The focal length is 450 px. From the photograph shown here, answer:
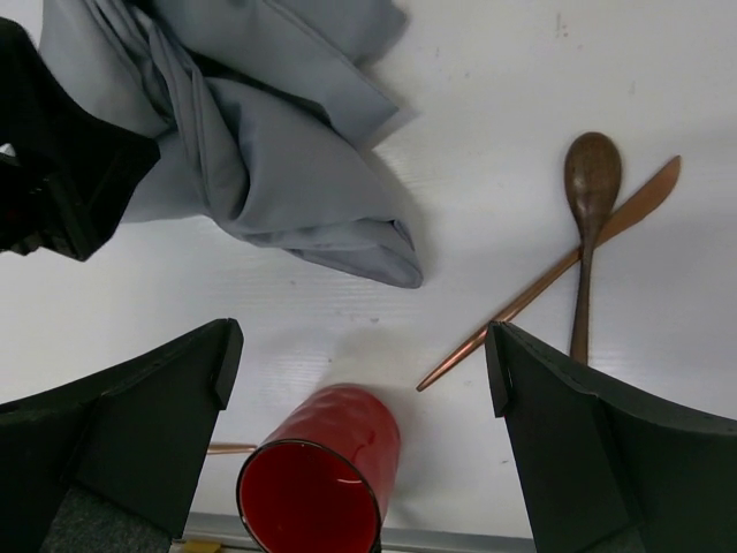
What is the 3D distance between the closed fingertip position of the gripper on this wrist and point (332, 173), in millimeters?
134

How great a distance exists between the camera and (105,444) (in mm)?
82

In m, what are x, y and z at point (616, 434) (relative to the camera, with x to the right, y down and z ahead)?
(0.038, 0.026, 0.072)

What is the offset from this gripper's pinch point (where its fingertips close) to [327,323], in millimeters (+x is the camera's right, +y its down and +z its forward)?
(-31, 17, 175)

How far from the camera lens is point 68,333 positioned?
379 millimetres

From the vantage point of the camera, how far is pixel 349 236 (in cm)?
25.3

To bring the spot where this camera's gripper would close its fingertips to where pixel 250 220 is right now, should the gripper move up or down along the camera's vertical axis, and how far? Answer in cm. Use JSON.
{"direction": "up", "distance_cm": 4.8}

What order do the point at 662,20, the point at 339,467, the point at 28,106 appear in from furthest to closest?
1. the point at 339,467
2. the point at 662,20
3. the point at 28,106

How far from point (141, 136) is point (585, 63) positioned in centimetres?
25.1

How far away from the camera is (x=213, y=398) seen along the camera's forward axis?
0.439 feet

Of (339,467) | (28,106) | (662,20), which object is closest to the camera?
(28,106)

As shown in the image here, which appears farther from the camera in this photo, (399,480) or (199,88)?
(399,480)

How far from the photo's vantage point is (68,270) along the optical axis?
366 mm

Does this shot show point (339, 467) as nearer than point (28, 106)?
No

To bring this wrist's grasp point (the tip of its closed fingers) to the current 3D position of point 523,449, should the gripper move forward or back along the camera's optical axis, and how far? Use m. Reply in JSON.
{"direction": "back", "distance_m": 0.030}

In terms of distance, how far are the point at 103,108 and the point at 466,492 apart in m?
0.356

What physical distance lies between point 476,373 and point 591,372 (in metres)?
0.214

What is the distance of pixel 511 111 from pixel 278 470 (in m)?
0.272

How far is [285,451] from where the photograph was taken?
301mm

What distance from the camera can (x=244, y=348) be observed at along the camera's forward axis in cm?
34.3

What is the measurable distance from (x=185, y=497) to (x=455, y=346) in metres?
0.215

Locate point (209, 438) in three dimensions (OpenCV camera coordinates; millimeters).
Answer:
(-49, 48, 131)

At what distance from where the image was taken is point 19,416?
0.072m

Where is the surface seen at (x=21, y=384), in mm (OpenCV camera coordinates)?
(-323, 100, 403)

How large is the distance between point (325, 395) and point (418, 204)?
14.5 cm

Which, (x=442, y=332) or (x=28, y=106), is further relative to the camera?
(x=442, y=332)

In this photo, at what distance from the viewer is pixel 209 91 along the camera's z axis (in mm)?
267
